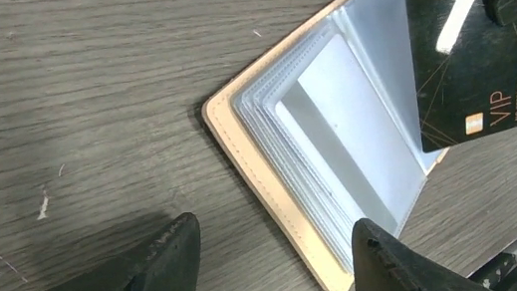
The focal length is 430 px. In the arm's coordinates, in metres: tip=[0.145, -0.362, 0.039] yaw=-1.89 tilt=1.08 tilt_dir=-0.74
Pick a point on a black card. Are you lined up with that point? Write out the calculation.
Black card: at (473, 55)
Where the gripper would land if lowered straight down: (238, 225)
Error right in the image ≈ 0.088 m
Error up in the image ≈ 0.073 m
Image right, in the arm's axes = (cos(yaw), sin(yaw)) = (cos(-1.89), sin(-1.89)) = (-0.314, -0.949)
Image up, in the arm's axes = (-sin(yaw), cos(yaw)) = (0.949, -0.314)
Move = error right * image right + error up * image up = 0.088 * (-0.314, -0.949) + 0.073 * (0.949, -0.314) = (0.042, -0.106) m
Target = tip + move = (0.145, -0.362) + (0.042, -0.106) = (0.187, -0.468) m
Length of the move = sqrt(0.042^2 + (-0.106)^2) = 0.114 m
Lined up (within 0.02 m)? 0.114 >= 0.02, so no
